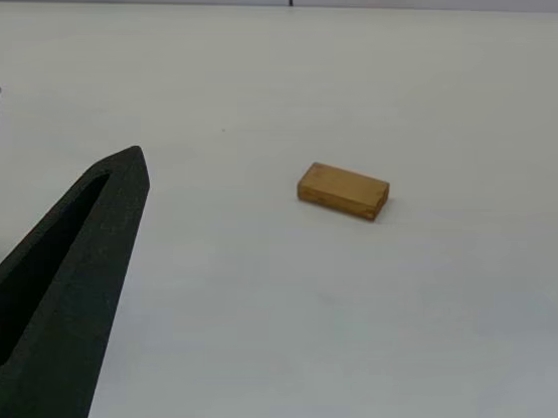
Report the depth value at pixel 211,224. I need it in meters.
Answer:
That's 0.450 meters.
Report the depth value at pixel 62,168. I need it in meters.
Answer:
That's 0.512 meters.
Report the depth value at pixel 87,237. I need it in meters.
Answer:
That's 0.099 meters.
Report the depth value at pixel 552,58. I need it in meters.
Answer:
That's 0.597 meters.
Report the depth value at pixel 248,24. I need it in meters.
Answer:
That's 0.688 meters.
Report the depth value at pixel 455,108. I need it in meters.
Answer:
That's 0.543 meters.
